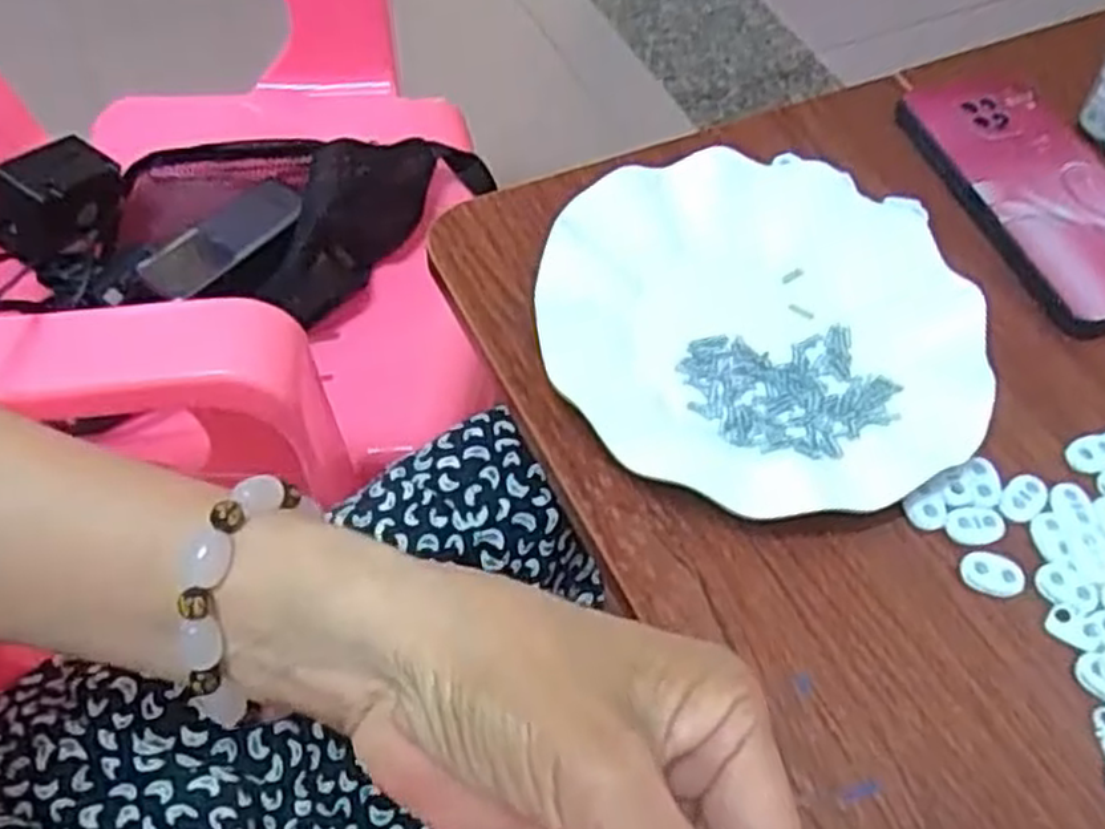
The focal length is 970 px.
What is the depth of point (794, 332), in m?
0.403
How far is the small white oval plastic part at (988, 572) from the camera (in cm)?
36.5
